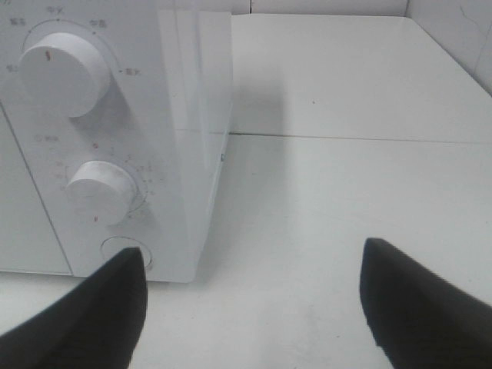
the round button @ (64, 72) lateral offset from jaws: Left by 8.0 cm.
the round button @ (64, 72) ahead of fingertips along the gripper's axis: 7.7 cm.
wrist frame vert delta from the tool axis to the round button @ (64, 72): Up by 5.1 cm.
